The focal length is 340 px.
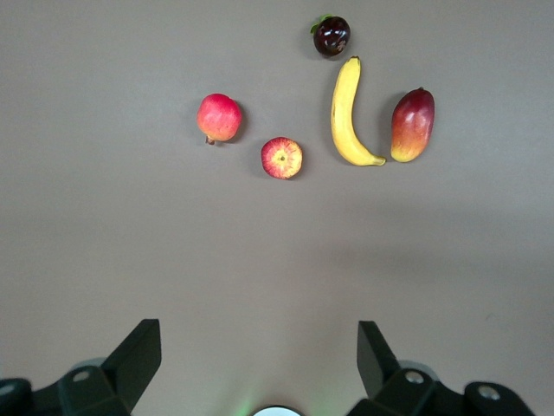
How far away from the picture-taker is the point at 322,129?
2.028 ft

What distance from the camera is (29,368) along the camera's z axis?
2.489 feet

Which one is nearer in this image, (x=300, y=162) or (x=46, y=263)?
(x=300, y=162)

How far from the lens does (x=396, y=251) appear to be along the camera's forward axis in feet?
2.119

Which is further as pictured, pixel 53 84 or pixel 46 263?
pixel 46 263

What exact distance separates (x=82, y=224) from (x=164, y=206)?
0.602 ft

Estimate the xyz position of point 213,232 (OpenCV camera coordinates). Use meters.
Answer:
(-0.132, 0.042, 0.670)

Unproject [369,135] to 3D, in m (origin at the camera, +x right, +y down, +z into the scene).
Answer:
(0.164, -0.139, 0.613)

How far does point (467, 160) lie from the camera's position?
60.6 centimetres

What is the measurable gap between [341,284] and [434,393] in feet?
1.903

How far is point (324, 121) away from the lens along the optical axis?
24.22 inches

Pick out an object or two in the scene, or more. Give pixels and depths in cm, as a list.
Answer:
- fruits (282, 159): 57.2 cm

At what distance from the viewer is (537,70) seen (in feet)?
1.874

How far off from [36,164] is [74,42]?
0.251 m

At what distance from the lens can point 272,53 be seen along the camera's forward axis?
0.600 m

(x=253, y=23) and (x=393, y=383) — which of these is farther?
(x=253, y=23)

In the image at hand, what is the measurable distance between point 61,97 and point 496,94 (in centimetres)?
80.5

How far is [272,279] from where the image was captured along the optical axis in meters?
0.678
